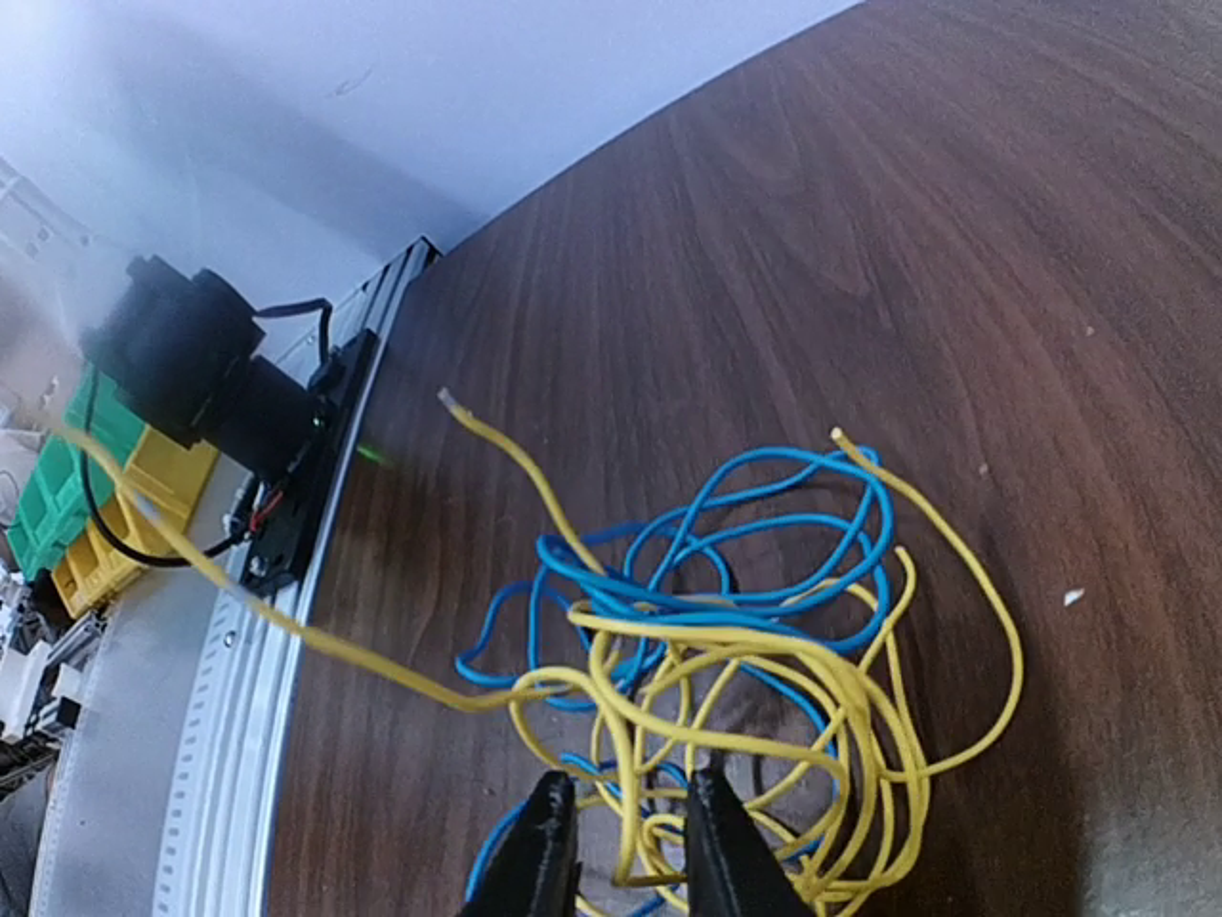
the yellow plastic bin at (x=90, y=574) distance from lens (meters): 0.53
